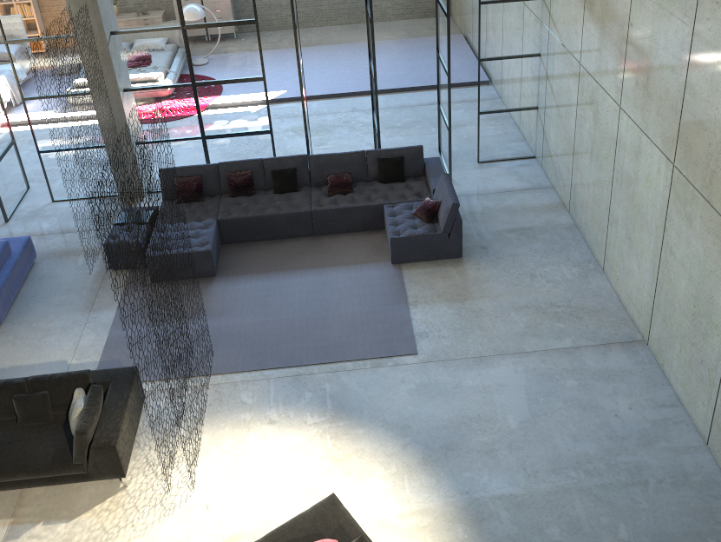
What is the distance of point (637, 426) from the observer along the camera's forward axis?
7.70 metres

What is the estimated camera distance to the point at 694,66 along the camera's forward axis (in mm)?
6532

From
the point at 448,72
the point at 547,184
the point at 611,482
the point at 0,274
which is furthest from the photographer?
the point at 547,184

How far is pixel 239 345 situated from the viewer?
906 centimetres

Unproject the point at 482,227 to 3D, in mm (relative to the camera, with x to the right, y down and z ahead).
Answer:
(1725, -620, 10727)

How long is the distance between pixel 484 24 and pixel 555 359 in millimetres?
5185

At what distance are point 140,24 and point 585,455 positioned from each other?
8066 mm

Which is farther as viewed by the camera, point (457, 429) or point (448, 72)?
point (448, 72)

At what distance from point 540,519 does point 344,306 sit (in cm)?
355

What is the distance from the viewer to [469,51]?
1623 cm

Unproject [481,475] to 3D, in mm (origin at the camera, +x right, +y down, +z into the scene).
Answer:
(1121, 1872, 7372)

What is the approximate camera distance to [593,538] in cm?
677

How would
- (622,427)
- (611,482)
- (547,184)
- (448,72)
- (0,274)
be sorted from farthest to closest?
(547,184), (448,72), (0,274), (622,427), (611,482)

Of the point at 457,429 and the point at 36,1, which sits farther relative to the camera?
the point at 36,1

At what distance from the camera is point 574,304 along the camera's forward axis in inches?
364

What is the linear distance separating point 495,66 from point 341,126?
3454 mm

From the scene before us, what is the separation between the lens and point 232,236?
10.7m

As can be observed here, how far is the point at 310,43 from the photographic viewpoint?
57.8ft

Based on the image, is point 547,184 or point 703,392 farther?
point 547,184

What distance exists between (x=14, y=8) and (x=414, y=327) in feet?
23.2

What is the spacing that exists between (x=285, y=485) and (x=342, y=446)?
2.22 ft

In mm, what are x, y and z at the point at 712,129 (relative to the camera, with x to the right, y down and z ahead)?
(3024, -1202, 6391)

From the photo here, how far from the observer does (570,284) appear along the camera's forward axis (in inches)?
376
